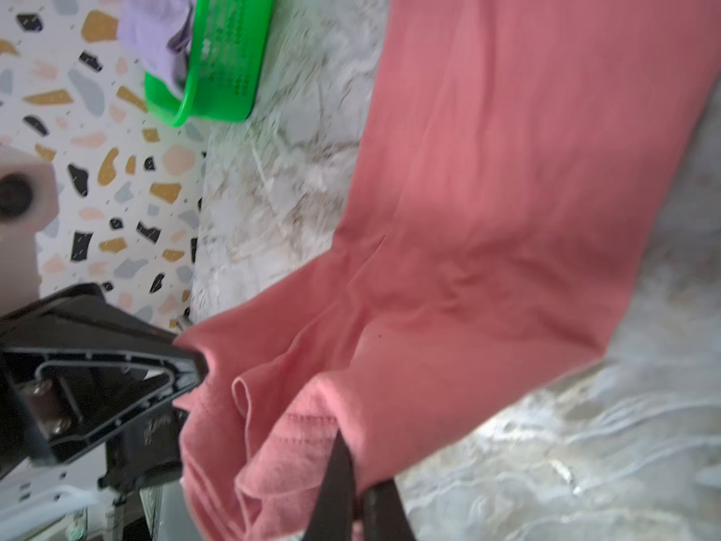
Prompt: Where along the depth axis is the surface at (265, 129), counting from the camera? Give it in cm.
Response: 41.8 cm

Prompt: Okay, the surface at (422, 36) versus the surface at (704, 329): which one's closer to the camera?
Response: the surface at (704, 329)

Prompt: Would you say the surface at (228, 178) lies more than 39 cm from where the camera is? Yes or no?
Response: yes

Prompt: Need to know the nearer one: the surface at (642, 265) or the surface at (247, 70).
Response: the surface at (642, 265)

Prompt: Straight-line distance, the surface at (422, 36) to the surface at (265, 129)? Give it in cm.
Response: 25.7 cm

Prompt: Are the camera and the surface at (650, 311) separated by more than 9 cm? Yes or no?
Response: yes

Prompt: Please estimate how far the surface at (642, 265) lies from the surface at (247, 70). Give it in cm.
Response: 47.1 cm

